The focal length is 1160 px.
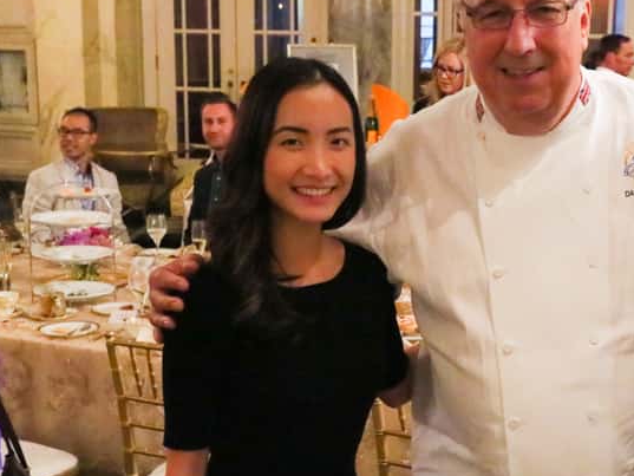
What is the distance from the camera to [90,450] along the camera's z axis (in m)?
3.33

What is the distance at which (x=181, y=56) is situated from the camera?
10.1m

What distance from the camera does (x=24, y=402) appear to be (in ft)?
11.1

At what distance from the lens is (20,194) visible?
9340mm

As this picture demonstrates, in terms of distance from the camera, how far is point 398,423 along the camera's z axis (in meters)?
2.81

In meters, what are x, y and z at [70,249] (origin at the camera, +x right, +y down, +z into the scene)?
(-0.83, 0.04, 4.00)

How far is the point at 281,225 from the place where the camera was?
1.66 metres

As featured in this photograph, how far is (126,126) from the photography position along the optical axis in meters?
9.42

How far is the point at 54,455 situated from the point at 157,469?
32 centimetres

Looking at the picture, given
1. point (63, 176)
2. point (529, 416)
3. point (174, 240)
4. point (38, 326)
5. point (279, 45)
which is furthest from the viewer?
point (279, 45)

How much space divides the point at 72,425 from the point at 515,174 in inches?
80.2

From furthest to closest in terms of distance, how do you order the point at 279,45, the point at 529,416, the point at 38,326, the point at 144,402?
the point at 279,45, the point at 38,326, the point at 144,402, the point at 529,416

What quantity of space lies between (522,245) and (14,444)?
150 cm

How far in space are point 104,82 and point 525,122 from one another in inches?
338

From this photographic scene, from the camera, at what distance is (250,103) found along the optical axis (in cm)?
161

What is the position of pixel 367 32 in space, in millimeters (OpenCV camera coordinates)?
(382, -1524, 8708)

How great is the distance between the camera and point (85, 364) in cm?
327

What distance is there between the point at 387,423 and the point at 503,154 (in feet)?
4.29

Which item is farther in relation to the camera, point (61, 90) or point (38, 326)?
point (61, 90)

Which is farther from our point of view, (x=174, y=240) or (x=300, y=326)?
(x=174, y=240)

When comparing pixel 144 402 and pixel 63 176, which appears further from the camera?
pixel 63 176

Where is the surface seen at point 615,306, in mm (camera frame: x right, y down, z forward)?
(416, 95, 1589)

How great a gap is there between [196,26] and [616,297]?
873 centimetres
